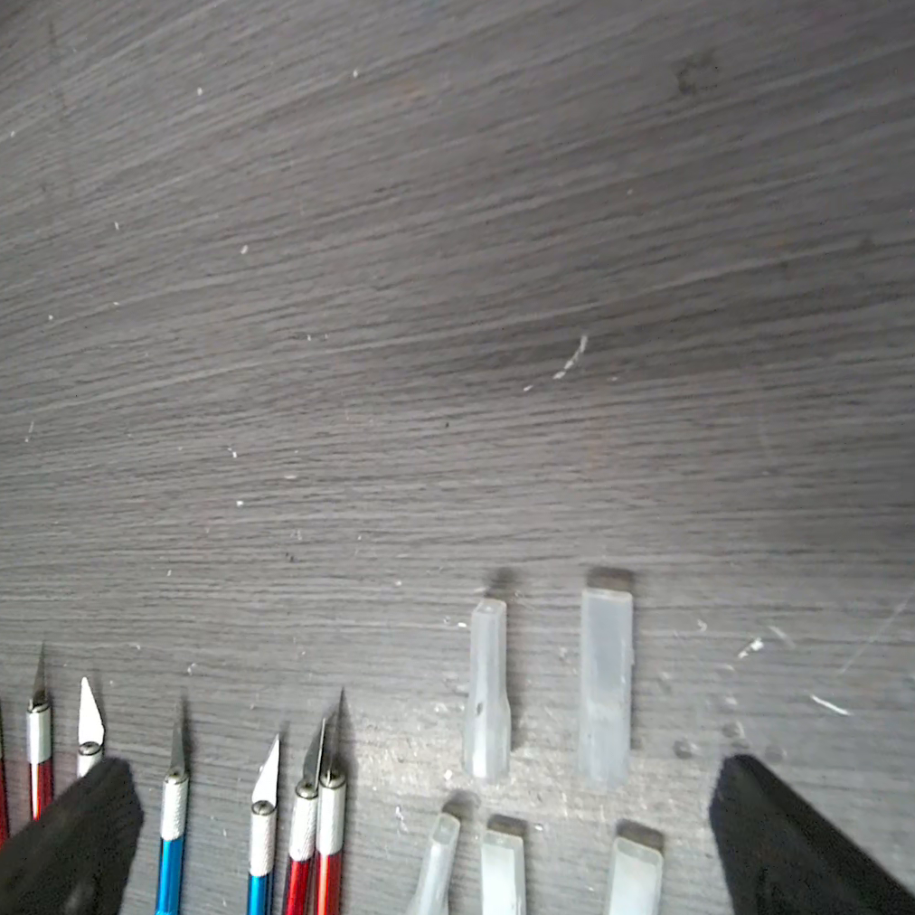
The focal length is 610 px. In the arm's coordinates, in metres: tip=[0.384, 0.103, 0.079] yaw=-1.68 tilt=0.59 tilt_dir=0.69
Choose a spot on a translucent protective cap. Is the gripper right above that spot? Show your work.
Translucent protective cap: pixel (488, 700)
Where the gripper would land: (556, 636)
Error right in the image ≈ -0.016 m
Error up in the image ≈ -0.017 m
Image right, in the arm's axes = (cos(yaw), sin(yaw)) = (cos(-1.68), sin(-1.68)) = (-0.109, -0.994)
Image up, in the arm's axes = (-sin(yaw), cos(yaw)) = (0.994, -0.109)
Move = error right * image right + error up * image up = -0.016 * (-0.109, -0.994) + (-0.017) * (0.994, -0.109) = (-0.015, 0.018) m
Goal = tip + move = (0.384, 0.103) + (-0.015, 0.018) = (0.369, 0.121) m
Length of the move = sqrt((-0.015)^2 + 0.018^2) = 0.023 m
Lined up (within 0.02 m)? 0.023 >= 0.02, so no
